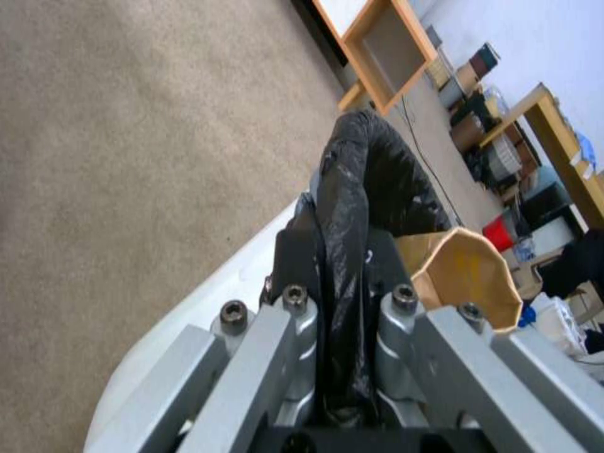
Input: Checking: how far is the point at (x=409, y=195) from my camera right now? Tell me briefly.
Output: It's roughly 20.1cm from the lens.
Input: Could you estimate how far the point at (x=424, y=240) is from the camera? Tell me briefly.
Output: Depth: 20.0cm.
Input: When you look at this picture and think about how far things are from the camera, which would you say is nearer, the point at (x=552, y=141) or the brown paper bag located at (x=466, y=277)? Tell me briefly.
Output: Pretty sure it's the brown paper bag located at (x=466, y=277).
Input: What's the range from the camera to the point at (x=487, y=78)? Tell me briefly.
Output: Roughly 382.1cm.
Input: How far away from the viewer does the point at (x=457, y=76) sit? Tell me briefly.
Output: The depth is 343.5cm.
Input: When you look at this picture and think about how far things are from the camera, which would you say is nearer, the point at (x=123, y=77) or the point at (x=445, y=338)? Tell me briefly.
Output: Closer: the point at (x=445, y=338)
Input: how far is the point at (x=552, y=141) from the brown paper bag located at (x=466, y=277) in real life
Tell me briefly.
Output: They're about 356.3cm apart.
